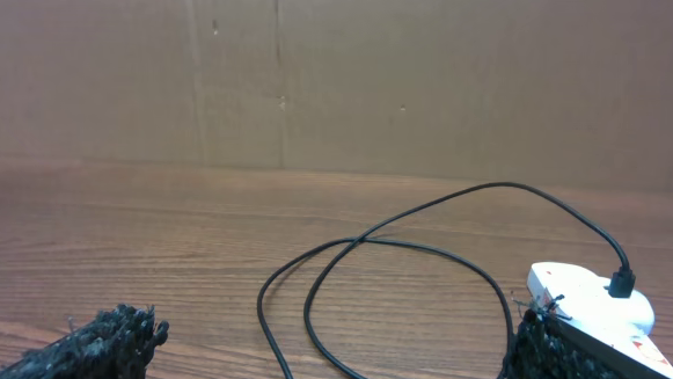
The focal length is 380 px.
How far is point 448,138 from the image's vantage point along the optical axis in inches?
23.58

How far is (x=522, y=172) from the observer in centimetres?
60.5

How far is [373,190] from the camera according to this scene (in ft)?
1.915

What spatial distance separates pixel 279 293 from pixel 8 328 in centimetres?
23.7

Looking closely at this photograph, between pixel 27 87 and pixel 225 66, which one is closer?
pixel 225 66

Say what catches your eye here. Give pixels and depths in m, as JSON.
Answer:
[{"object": "socket", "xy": [584, 303], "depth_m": 0.287}, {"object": "charger", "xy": [496, 184], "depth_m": 0.603}, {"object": "brown cardboard wall", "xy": [319, 74], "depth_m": 0.583}]

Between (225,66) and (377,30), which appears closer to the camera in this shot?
(377,30)

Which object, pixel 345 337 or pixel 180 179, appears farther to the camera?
pixel 180 179

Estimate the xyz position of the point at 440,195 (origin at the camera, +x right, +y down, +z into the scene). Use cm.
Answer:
(15.8, 0.9, 56.9)

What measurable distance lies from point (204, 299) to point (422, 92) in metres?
0.421

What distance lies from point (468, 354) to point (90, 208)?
517 millimetres

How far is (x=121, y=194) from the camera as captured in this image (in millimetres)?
565

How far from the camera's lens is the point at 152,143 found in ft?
2.191

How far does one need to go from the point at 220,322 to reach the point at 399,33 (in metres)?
0.449

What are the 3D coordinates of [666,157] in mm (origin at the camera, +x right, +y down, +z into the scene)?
(504, -50, 567)

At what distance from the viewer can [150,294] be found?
1.214ft

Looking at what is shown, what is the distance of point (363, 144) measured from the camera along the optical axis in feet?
2.035

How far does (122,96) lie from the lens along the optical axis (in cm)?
63.8
